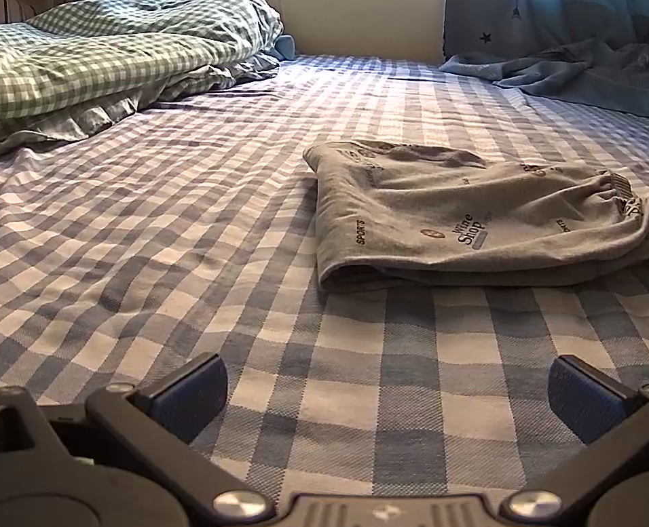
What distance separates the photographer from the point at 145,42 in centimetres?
77.0

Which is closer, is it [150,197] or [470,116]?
[150,197]

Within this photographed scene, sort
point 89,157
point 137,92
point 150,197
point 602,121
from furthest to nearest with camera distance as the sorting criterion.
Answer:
point 602,121 > point 137,92 > point 89,157 > point 150,197

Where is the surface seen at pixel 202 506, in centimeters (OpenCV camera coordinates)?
(-1.8, 3.4, 6.4)

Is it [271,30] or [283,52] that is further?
[283,52]

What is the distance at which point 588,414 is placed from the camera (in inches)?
4.26

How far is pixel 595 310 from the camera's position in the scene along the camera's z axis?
0.279 meters

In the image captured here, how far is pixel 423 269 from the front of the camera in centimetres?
30.4

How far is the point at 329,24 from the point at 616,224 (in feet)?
4.436

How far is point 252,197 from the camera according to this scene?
0.435 meters

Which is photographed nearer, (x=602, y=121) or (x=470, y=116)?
(x=470, y=116)

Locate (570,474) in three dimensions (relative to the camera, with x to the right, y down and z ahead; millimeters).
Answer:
(36, 33, 65)

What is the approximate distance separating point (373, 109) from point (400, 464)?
684 millimetres

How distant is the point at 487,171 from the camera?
0.438 meters

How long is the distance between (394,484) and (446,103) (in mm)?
811

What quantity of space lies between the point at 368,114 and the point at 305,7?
902mm

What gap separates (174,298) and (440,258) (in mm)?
158

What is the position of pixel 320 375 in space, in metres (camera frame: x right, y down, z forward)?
(-0.003, 0.053, 0.234)

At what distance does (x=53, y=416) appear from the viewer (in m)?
0.088

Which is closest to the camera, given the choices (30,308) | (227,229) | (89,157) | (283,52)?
(30,308)

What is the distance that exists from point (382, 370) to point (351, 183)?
0.169 metres

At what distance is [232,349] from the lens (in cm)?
24.9

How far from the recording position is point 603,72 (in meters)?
1.178
